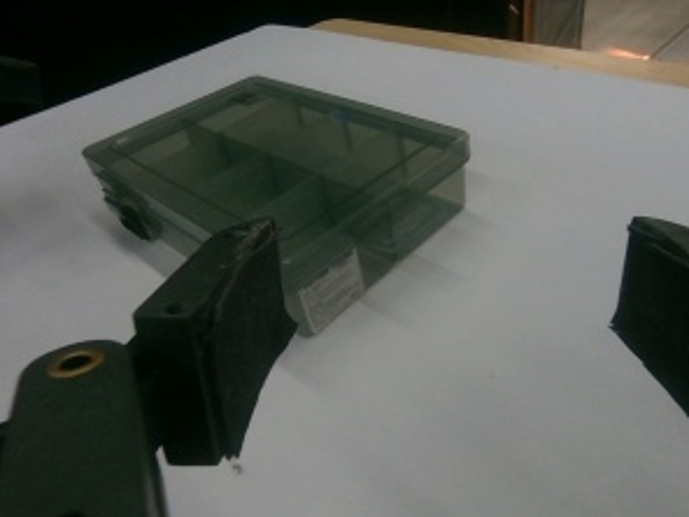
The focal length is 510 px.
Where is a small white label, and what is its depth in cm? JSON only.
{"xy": [336, 289], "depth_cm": 23.2}
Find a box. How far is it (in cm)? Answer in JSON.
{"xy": [278, 150], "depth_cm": 29.1}
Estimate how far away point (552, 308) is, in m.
0.232
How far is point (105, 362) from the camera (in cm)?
6.6
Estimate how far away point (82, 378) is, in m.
0.063
